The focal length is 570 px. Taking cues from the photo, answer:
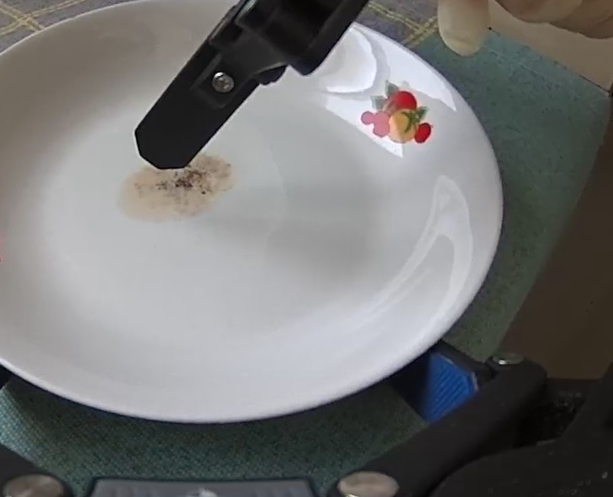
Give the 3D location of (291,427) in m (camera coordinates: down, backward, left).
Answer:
(0.047, -0.144, 0.003)

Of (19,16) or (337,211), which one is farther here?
(19,16)

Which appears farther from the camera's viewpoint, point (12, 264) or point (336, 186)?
point (336, 186)

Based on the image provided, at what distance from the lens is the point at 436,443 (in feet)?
0.250

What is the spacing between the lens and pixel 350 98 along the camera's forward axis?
210 mm

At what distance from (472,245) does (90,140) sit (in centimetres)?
13.6

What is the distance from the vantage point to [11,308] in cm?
13.2

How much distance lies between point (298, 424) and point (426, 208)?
0.244 feet

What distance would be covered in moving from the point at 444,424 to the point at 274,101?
160mm

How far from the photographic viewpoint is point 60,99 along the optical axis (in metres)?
0.192

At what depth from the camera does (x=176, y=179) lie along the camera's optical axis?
7.38 inches

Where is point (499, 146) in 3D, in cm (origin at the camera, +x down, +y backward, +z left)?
(-4.1, -22.9, -8.3)

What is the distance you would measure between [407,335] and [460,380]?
0.023 m

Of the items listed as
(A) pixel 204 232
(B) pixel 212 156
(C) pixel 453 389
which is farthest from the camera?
(B) pixel 212 156

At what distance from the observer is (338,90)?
212mm

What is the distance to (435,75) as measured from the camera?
0.189 meters

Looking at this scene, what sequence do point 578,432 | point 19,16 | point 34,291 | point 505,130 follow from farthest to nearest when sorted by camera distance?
point 19,16 → point 505,130 → point 34,291 → point 578,432

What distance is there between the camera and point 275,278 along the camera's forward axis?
0.541 ft

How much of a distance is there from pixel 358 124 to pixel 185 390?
123 millimetres

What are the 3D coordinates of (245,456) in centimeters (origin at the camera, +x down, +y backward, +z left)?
(5.3, -13.7, 1.4)

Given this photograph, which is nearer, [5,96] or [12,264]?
[12,264]

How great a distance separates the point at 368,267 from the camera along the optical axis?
167 mm

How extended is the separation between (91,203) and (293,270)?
7.0 cm
